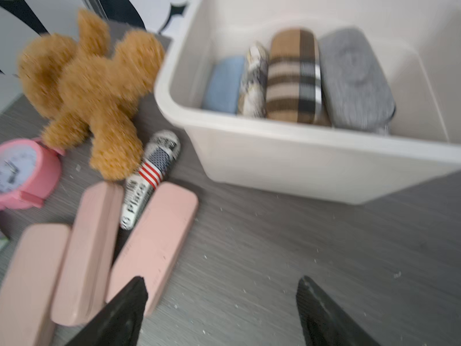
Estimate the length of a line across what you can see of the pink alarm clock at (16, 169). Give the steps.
Actual size ≈ 10.9 cm
Edge pixels: (13, 208), (20, 138)
Size in the image = √((20 − 13)² + (208 − 138)²) = 70 px
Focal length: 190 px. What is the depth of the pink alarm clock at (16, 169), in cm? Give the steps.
Depth = focal length × actual size ÷ size in the image = 190 × 10.9 ÷ 70 = 29.6 cm
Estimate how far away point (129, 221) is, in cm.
27.4
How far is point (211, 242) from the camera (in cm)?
29.1
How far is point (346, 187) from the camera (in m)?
0.24
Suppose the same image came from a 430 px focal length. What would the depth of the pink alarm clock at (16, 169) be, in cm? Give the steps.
Depth = focal length × actual size ÷ size in the image = 430 × 10.9 ÷ 70 = 67.0 cm
